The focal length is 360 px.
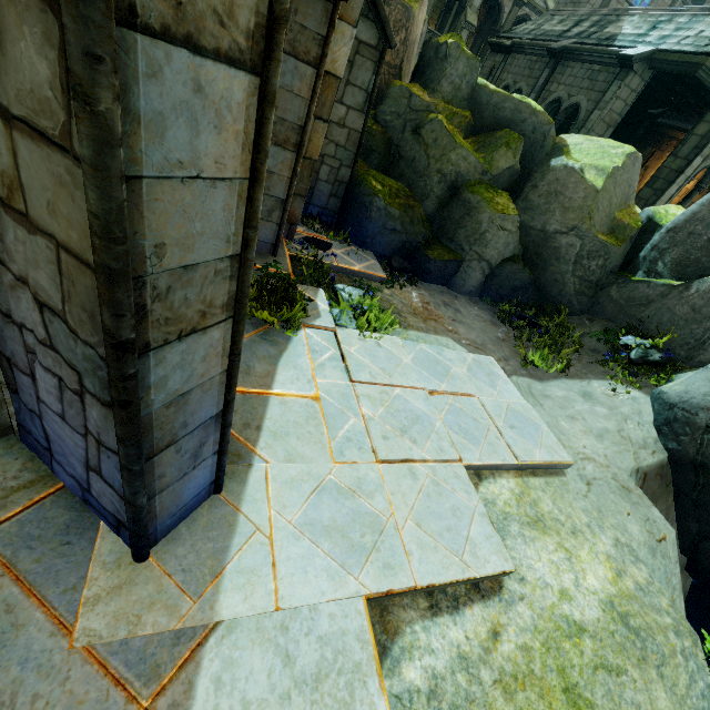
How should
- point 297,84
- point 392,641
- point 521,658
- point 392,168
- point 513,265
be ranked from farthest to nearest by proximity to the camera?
point 392,168
point 513,265
point 297,84
point 521,658
point 392,641

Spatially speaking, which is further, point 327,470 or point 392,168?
point 392,168

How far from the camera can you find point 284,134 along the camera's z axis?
17.2 feet

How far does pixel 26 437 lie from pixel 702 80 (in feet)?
57.7

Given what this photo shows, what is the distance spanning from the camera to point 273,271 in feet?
19.2

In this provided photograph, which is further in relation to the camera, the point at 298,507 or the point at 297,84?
the point at 297,84

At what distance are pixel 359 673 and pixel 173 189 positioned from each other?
2.97 m

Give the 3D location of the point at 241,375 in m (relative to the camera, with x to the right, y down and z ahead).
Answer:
(-1.24, 0.22, 3.88)

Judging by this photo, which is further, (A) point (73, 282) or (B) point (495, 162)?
(B) point (495, 162)

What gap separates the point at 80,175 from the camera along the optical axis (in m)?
1.09

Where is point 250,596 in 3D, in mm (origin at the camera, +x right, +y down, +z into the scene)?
(-713, 1642, 2416)

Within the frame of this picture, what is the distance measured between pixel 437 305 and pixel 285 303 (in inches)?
161

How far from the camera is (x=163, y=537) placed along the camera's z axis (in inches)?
97.1

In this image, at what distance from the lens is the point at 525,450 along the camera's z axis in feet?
16.1

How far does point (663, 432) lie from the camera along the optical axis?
5.97m

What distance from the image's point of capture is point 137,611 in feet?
7.02

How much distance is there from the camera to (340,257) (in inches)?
293

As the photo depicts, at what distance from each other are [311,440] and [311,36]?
5.20 meters

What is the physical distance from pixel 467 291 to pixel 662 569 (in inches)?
250

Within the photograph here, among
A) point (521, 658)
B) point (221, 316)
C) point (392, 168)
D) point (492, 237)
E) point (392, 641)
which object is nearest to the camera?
point (221, 316)

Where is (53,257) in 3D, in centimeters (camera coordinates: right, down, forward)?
(-116, -38, 137)

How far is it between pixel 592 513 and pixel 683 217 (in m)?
7.13

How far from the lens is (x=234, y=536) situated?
2.66 m
